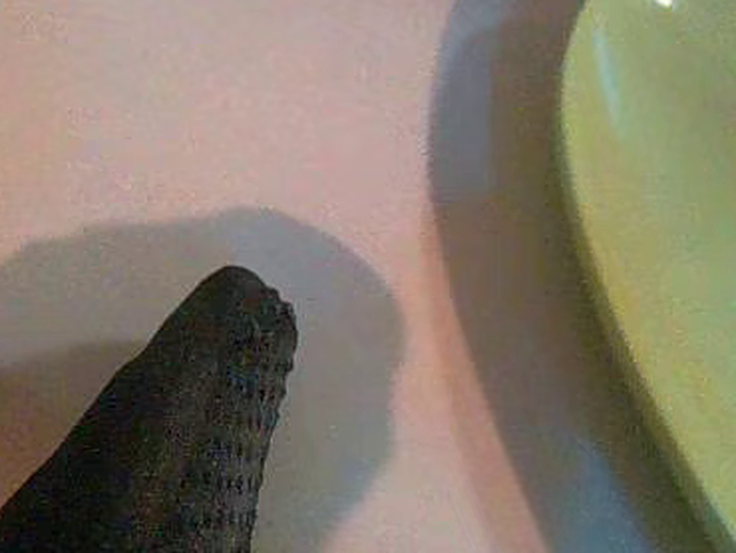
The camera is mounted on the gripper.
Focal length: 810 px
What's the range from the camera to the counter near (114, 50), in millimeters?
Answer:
150 mm, roughly.
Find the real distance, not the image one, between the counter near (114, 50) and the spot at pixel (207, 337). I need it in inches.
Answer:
It comes to 3.5 in.
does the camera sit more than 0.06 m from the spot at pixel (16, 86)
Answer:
yes
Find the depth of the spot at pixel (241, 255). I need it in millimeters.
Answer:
Maybe 135 mm.
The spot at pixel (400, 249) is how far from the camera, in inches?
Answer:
The depth is 5.8 in.
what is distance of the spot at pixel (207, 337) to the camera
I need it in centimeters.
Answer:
Approximately 8.2 cm.
